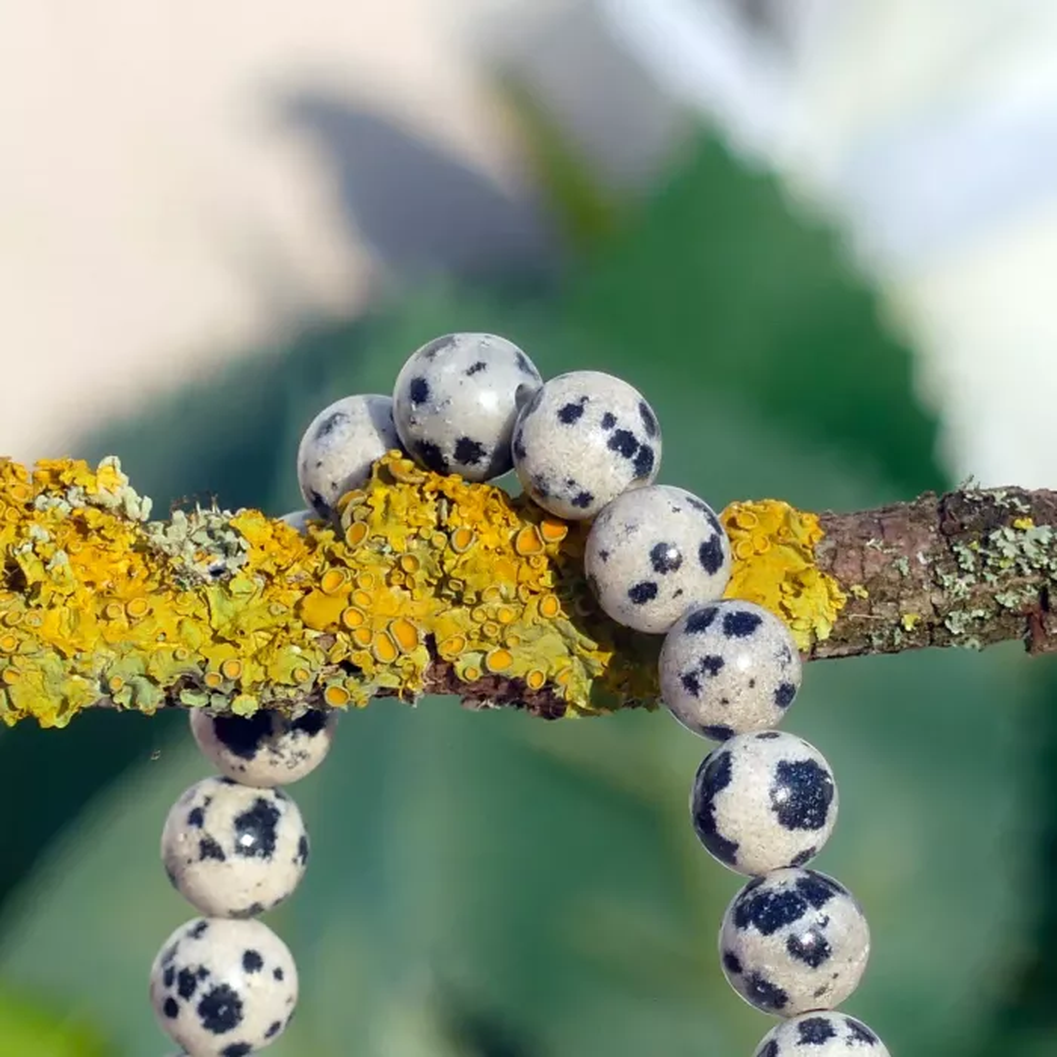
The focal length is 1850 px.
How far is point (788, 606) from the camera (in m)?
0.103
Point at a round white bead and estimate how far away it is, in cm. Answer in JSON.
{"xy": [764, 802], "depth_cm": 9.7}
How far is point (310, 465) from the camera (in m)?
0.107
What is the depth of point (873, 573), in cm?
10.3
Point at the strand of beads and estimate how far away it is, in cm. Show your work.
Position in the image: (236, 884)
Edge pixels: (209, 1056), (263, 711)
Apparent size = sqrt((263 - 209)^2 + (1056 - 711)^2) = 349 px
True size: about 2.1 cm
Depth = focal length * true size / apparent size = 1850 * 2.1 / 349 = 11.1 cm
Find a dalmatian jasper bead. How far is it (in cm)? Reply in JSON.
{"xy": [585, 443], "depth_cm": 9.8}
